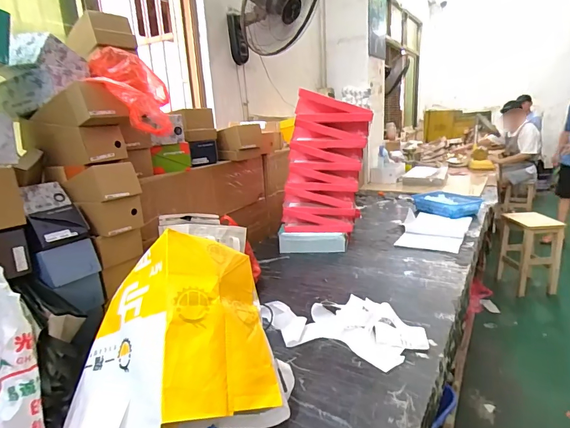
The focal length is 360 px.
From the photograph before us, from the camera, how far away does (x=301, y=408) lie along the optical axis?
0.708m

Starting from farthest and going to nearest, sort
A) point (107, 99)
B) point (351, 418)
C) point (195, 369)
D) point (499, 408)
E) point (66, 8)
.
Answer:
point (499, 408) → point (66, 8) → point (107, 99) → point (351, 418) → point (195, 369)

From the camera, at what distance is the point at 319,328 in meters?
0.958

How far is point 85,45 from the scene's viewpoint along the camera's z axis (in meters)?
1.004

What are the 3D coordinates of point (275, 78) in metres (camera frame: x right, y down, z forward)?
(-0.055, -0.810, 2.158)

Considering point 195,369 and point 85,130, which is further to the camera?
point 85,130

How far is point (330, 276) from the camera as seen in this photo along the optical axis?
1299mm

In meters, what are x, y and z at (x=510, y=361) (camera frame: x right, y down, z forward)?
(1.135, 0.741, 1.812)

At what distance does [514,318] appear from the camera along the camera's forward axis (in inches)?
84.85

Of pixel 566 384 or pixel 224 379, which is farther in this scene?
pixel 566 384

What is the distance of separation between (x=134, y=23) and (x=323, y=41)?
51.91 inches

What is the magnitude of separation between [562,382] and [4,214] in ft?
7.523

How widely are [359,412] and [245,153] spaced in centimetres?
104.2

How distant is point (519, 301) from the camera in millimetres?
2347

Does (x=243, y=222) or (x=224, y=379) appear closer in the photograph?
(x=224, y=379)

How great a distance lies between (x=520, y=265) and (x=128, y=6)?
9.221 feet

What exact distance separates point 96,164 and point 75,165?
75 mm

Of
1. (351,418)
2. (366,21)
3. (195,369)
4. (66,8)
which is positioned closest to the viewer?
(195,369)

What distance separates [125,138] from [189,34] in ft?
3.210

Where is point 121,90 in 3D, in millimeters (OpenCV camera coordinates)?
(-404, -305, 894)

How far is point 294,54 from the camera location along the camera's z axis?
2.397m

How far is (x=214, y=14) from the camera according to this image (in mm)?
1752

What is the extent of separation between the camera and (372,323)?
925 mm
